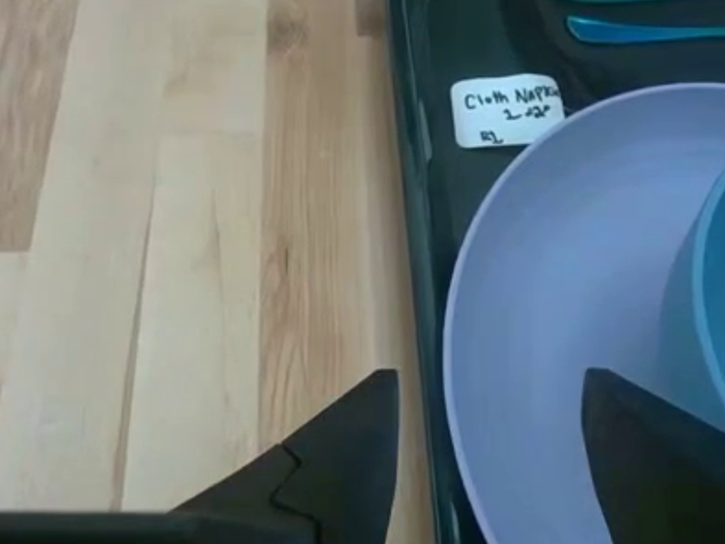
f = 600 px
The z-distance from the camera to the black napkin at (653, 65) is 28 centimetres.
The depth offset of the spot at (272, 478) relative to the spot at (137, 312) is -16 centimetres.
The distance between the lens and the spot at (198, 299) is 23 centimetres.
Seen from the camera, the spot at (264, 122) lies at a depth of 27 centimetres.
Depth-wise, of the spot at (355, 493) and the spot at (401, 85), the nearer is the spot at (355, 493).
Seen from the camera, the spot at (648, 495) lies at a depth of 8 centimetres.
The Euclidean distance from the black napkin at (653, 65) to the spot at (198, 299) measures 24 centimetres.
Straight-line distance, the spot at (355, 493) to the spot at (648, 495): 4 centimetres.
